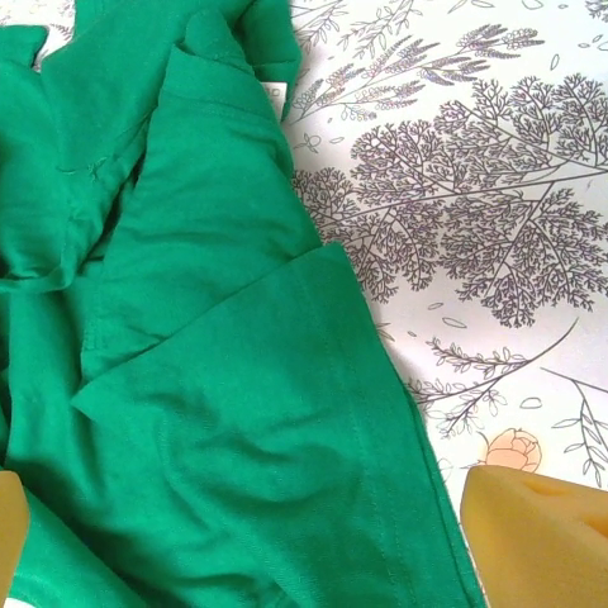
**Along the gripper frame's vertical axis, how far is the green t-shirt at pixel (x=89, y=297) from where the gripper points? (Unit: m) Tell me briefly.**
Move 0.03 m down.

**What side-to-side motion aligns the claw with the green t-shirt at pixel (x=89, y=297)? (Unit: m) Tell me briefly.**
Around 0.08 m left.

